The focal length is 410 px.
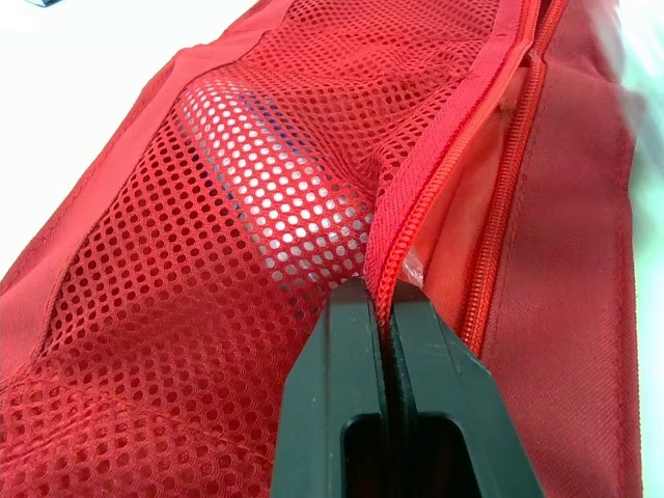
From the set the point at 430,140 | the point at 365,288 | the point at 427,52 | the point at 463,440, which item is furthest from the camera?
the point at 427,52

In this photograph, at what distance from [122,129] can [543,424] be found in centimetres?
19.3

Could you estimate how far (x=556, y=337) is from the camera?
9.8cm

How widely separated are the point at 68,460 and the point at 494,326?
10.4cm

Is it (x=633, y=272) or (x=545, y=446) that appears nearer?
(x=545, y=446)

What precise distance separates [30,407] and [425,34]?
17.4 cm

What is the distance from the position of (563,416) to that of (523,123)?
0.295 ft

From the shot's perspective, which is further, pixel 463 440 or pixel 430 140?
pixel 430 140

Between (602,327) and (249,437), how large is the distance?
87mm

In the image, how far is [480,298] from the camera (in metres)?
0.10

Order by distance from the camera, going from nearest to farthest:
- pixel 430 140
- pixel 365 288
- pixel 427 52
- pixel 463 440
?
pixel 463 440 < pixel 365 288 < pixel 430 140 < pixel 427 52

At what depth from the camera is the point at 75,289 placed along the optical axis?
0.12 meters

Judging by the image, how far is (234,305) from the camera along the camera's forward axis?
0.11 m

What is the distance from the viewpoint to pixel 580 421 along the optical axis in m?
0.09

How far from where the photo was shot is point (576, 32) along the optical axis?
0.15m

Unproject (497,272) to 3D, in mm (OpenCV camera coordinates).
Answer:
(43, 6, 107)

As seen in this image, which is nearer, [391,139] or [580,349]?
[580,349]

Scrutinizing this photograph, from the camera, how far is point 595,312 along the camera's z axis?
101 mm

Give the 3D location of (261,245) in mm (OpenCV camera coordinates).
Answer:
(-20, -1, 110)

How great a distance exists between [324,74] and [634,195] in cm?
10.9

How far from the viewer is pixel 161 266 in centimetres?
11.6

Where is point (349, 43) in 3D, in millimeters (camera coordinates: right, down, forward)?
(6, -82, 161)

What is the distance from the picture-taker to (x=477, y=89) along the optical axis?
0.12m
